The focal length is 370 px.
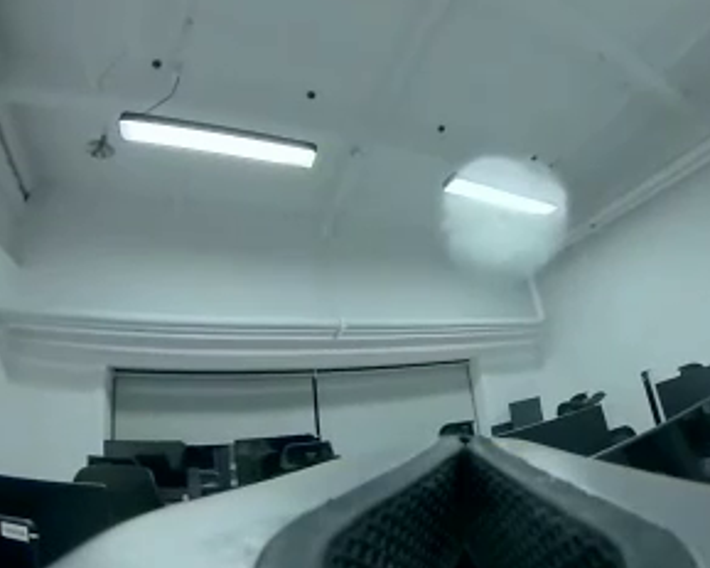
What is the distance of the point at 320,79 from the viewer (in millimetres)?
2405

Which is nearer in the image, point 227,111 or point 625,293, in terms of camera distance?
point 227,111

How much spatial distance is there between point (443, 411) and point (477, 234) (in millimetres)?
2113

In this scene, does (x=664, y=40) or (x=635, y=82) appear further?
(x=635, y=82)

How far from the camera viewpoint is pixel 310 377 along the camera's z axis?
12.084ft

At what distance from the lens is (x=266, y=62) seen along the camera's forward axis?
89.44 inches

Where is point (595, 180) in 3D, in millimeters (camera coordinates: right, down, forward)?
(2587, -1146, 3372)

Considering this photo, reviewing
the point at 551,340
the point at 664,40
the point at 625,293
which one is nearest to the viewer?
the point at 664,40

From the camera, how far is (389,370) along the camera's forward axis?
12.811ft

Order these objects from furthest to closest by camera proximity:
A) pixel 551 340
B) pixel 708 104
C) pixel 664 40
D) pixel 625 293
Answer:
pixel 551 340 → pixel 625 293 → pixel 708 104 → pixel 664 40

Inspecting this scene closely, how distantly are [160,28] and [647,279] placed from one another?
14.582 feet

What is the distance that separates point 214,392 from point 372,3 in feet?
10.773

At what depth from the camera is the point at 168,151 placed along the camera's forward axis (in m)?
2.939

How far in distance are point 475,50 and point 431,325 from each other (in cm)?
239.5

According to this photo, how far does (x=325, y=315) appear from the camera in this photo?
3515 millimetres

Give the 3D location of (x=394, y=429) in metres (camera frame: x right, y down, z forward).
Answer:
(0.352, 1.484, 3.700)

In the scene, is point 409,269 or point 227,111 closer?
point 227,111

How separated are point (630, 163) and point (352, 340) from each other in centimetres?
328.9

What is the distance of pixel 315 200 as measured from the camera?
364.3 cm

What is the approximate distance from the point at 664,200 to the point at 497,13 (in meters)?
2.481

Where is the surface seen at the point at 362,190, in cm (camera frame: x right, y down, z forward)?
(5.1, -89.1, 353.5)

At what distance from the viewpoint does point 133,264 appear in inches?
125.37

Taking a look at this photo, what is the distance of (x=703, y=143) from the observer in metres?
2.087
